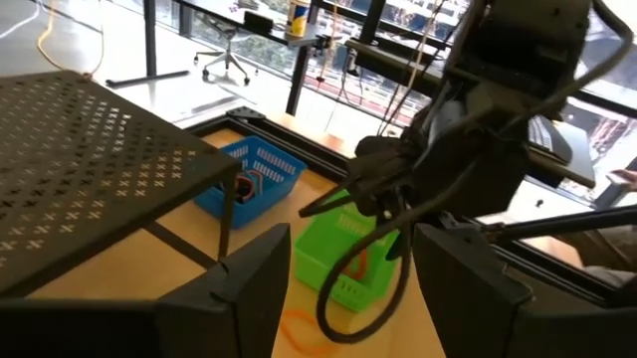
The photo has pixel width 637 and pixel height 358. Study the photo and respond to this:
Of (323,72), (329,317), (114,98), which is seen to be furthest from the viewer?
(323,72)

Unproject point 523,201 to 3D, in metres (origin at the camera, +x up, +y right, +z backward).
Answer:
(-0.157, 1.657, -2.630)

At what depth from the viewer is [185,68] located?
3.02 m

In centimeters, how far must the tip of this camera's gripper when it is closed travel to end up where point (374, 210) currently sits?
16.3

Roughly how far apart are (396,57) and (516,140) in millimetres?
881

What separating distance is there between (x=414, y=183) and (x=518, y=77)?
0.335 feet

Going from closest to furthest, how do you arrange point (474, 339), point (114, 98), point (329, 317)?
point (474, 339)
point (114, 98)
point (329, 317)

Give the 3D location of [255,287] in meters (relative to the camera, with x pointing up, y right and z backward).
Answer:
(-0.022, -0.014, -0.067)

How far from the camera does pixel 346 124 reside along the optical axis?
8.664ft

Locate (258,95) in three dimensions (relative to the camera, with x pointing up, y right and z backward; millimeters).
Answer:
(800, -586, -2980)

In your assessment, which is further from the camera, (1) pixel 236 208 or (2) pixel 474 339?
(1) pixel 236 208

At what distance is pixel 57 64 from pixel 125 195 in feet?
10.01

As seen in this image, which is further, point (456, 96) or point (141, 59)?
point (141, 59)

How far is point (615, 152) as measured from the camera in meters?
2.73

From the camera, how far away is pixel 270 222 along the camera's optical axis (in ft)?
1.51

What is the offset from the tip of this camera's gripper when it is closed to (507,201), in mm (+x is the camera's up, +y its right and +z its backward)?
(7, 106, -91)

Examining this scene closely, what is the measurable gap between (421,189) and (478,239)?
0.10 m

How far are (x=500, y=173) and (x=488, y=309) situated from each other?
151mm

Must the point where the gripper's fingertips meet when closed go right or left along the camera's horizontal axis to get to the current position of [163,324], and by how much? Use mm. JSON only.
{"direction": "left", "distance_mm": 28}

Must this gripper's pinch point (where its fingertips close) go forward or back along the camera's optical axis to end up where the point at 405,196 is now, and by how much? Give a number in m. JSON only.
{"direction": "forward", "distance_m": 0.146}

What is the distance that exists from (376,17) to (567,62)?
89.6 cm

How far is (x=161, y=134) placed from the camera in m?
0.29

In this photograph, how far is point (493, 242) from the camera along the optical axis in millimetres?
507

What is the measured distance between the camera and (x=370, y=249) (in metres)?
0.44

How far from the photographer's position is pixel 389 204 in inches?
10.38

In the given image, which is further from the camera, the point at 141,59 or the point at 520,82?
the point at 141,59

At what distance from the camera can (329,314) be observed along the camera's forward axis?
0.36 meters
